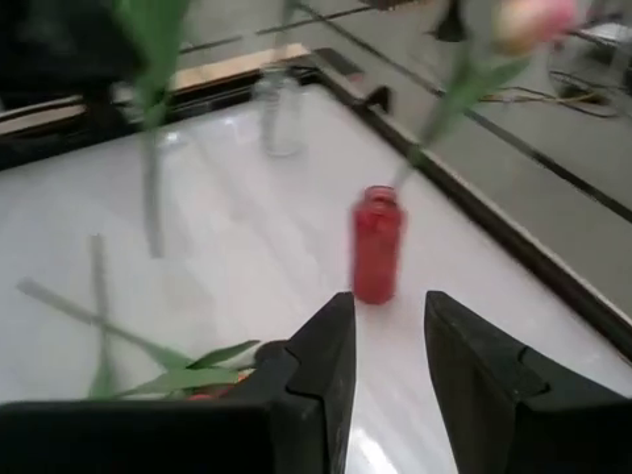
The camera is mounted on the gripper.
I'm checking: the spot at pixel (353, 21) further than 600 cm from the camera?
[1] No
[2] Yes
[1] No
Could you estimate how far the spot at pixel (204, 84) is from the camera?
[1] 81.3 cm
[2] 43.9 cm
[1] 81.3 cm
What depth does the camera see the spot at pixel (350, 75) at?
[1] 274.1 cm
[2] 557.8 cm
[1] 274.1 cm
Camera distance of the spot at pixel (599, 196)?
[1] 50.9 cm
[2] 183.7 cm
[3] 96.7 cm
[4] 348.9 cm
[2] 183.7 cm
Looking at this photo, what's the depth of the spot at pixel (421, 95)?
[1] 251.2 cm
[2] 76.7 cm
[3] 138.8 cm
[1] 251.2 cm
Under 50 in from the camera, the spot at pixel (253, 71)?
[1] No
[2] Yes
[2] Yes
